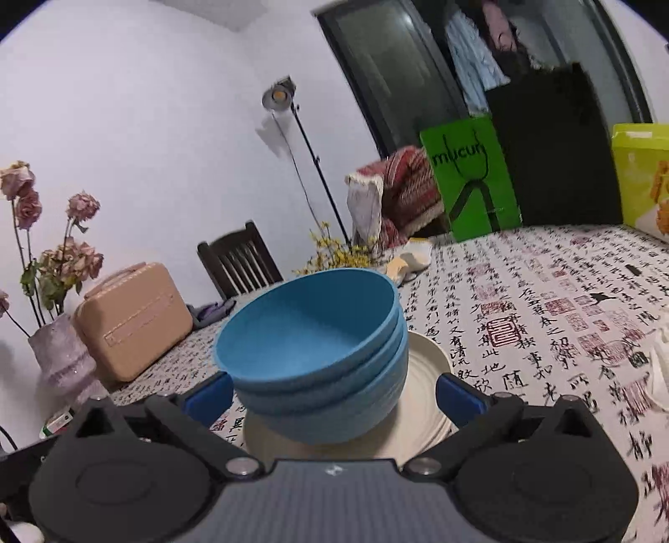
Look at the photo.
The image puts the point at column 286, row 135 at a depth of 188.0 cm.
The estimated distance from the point at column 419, row 269 to the green bag @ column 471, row 180 is 25.7 cm.
In camera coordinates, the green bag @ column 471, row 180 has a depth of 62.3 cm.
The estimated depth of the point at column 269, row 218 from the camera is 173.1 cm.
The point at column 279, row 239 is farther from the camera than the point at column 154, row 350 by 105.7 cm.
Of the point at column 508, row 266 and the point at column 419, row 269, the one nearer the lens is the point at column 508, row 266.
The depth at the point at column 188, row 293 is 109.6 cm.
